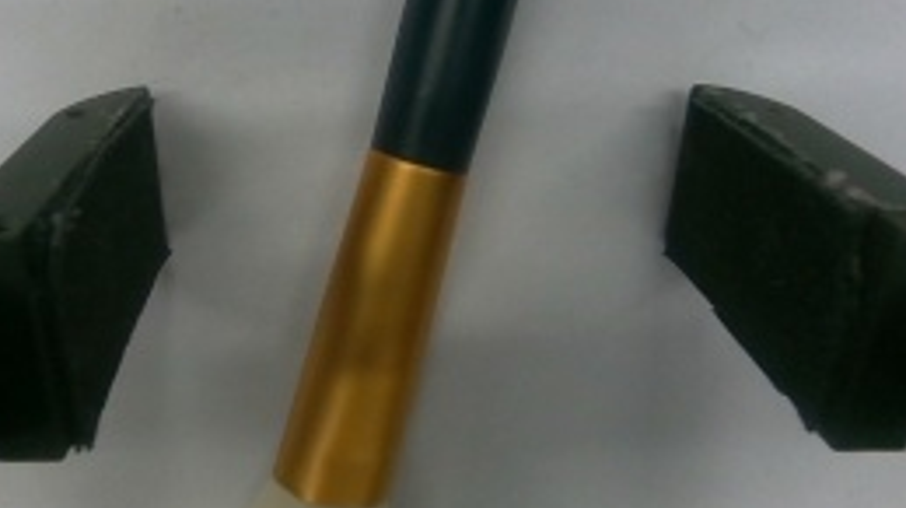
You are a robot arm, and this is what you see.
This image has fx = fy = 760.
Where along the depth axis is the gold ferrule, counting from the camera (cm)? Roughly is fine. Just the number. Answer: 9
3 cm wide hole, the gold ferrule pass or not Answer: yep
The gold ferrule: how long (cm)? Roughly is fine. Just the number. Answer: 4
